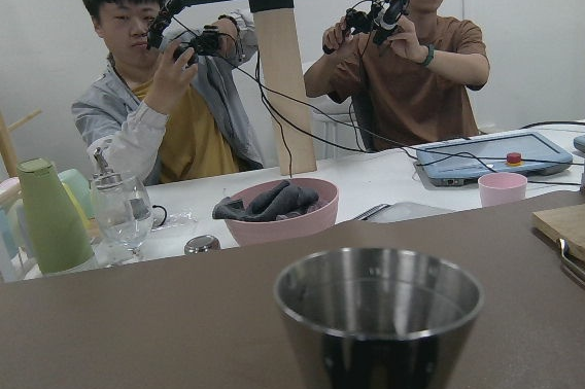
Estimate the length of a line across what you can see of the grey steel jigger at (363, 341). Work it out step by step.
Physical size ≈ 7.1 cm
Opposite edges: (290, 341), (463, 341)
Apparent size = 463 - 290 = 173 px
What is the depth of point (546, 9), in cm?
247.7
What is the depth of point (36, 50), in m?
2.244
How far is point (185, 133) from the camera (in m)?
1.322
